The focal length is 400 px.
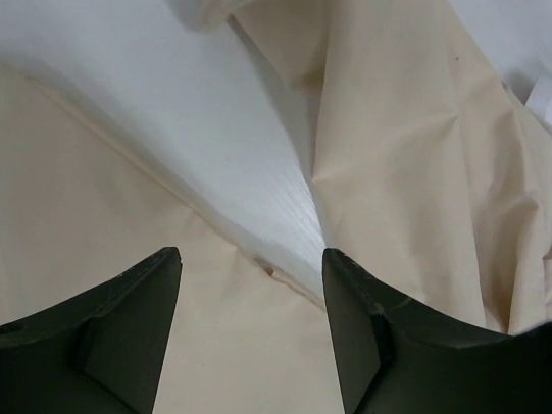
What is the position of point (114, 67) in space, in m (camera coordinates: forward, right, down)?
(0.255, -0.103, -0.089)

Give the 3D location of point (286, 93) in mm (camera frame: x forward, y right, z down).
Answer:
(274, 7, -78)

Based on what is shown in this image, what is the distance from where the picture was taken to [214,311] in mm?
282

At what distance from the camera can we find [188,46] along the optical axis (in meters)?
0.261

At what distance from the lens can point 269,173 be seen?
0.278 meters

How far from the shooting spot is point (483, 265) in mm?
302

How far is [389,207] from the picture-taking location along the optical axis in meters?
0.294

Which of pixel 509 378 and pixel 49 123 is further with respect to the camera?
pixel 49 123

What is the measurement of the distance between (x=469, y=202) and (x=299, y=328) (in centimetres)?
15.9

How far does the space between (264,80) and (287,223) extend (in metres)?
0.100

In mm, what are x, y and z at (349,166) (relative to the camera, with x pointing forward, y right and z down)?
(286, 52, -29)

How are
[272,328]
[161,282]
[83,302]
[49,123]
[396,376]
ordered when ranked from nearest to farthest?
[396,376] < [83,302] < [161,282] < [49,123] < [272,328]

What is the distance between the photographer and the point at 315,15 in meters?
0.264

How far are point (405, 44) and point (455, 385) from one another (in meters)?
0.273

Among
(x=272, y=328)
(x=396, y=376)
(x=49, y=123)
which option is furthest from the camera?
(x=272, y=328)

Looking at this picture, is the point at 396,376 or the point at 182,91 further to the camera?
the point at 182,91

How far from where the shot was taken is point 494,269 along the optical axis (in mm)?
302

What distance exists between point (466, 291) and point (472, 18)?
0.198m

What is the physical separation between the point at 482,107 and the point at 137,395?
29.6cm

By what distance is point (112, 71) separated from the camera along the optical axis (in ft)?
0.837

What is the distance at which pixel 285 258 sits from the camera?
0.939 ft

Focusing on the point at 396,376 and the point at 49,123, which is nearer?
the point at 396,376
